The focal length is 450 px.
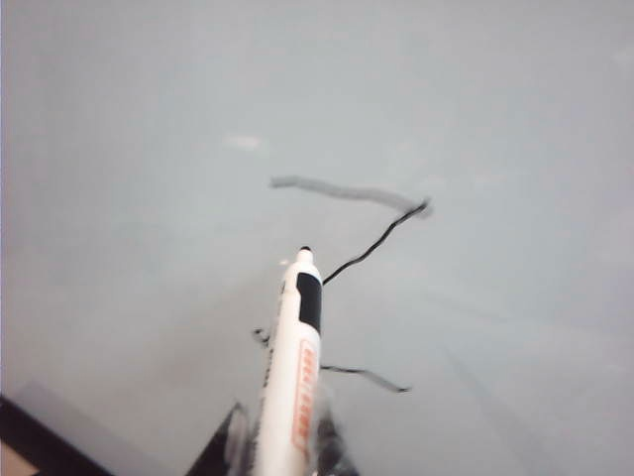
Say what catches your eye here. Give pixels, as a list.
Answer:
- pen (295,372)
- whiteboard (140,198)

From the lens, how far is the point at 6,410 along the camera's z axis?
48.8 cm

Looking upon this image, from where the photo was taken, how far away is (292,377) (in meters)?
0.11

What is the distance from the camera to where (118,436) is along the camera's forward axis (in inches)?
16.79

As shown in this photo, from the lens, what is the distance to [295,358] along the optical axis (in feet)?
0.38
